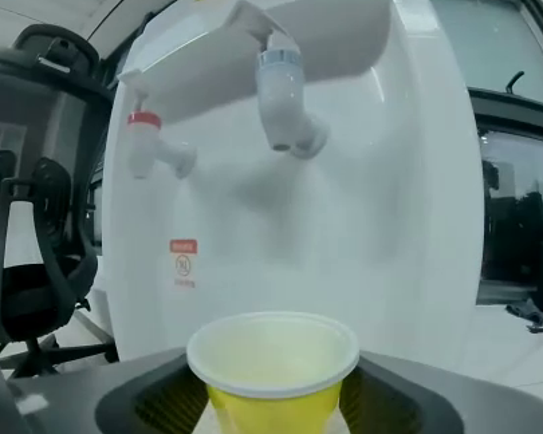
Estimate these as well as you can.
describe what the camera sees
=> A gripper is holding a yellow cup with a white rim in front of a white water dispenser with two taps, with an office chair off to the left.
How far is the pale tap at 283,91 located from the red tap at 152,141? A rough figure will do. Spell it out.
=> Four inches.
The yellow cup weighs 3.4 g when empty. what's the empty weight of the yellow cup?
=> The yellow cup weighs 3.4 g empty.
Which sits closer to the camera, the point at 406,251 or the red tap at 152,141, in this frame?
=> The point at 406,251.
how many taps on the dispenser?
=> two taps
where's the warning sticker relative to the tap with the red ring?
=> The sticker is below the tap with the red ring.
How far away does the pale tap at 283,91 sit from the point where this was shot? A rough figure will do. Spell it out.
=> Three inches.
